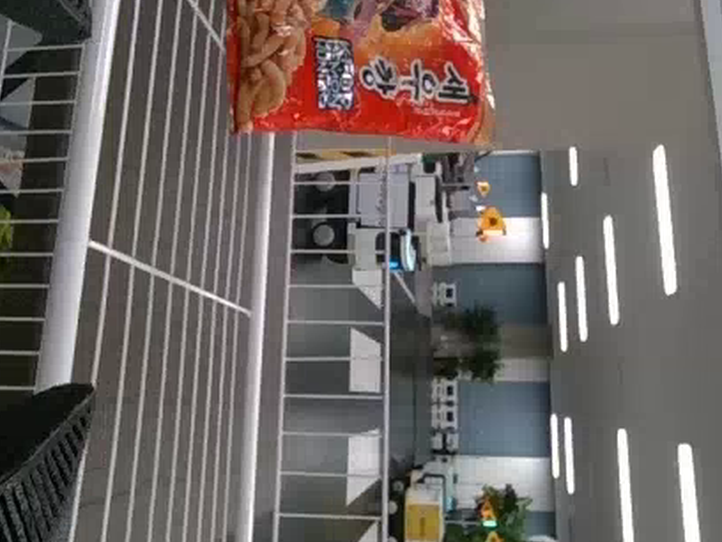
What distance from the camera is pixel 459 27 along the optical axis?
1.772ft

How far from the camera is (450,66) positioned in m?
0.53

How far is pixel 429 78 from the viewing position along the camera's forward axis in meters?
0.53

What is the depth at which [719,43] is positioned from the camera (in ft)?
1.69

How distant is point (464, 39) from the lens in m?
0.54
